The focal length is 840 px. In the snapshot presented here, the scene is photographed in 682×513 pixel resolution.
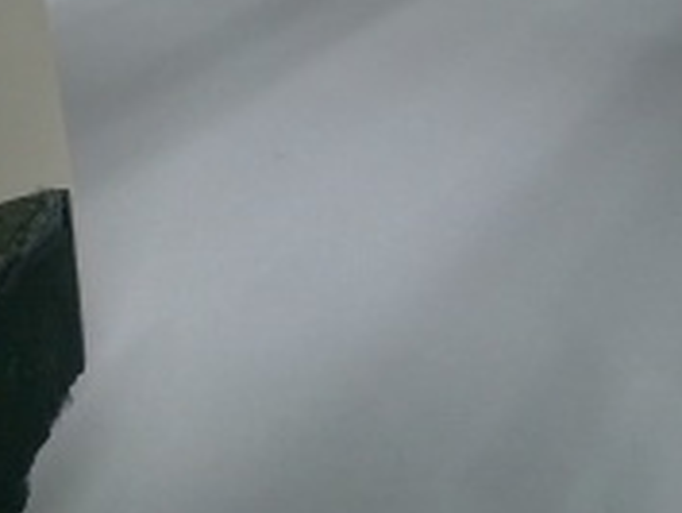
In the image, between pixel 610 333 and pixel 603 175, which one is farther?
pixel 603 175

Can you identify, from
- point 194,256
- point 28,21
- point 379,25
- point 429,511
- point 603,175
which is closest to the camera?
point 28,21

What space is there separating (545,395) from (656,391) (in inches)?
0.88

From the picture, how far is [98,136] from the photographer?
223mm

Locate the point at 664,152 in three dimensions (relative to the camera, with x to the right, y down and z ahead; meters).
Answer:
(0.088, -0.028, 0.226)

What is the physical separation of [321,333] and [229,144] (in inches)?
2.82

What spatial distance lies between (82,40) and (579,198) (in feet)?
0.527

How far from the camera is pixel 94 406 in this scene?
0.160 meters

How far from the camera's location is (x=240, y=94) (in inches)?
9.50

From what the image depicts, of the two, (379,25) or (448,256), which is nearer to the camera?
(448,256)

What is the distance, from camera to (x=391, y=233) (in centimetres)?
19.8

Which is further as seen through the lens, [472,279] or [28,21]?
[472,279]

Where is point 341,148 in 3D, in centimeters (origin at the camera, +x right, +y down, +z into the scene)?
(0.0, -2.9, 22.3)

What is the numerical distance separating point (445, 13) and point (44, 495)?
20.2 centimetres

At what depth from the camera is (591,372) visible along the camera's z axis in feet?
0.557

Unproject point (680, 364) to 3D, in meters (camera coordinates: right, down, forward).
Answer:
(0.069, 0.021, 0.172)

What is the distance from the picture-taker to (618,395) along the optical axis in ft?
0.544

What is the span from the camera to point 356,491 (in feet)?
0.488

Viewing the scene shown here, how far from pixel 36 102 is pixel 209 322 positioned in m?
0.072

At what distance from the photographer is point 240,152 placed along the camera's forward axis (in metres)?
0.220

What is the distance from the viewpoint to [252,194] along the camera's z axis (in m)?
0.208

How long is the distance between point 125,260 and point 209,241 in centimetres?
2.0

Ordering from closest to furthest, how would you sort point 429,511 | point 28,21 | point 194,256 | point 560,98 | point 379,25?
point 28,21, point 429,511, point 194,256, point 560,98, point 379,25
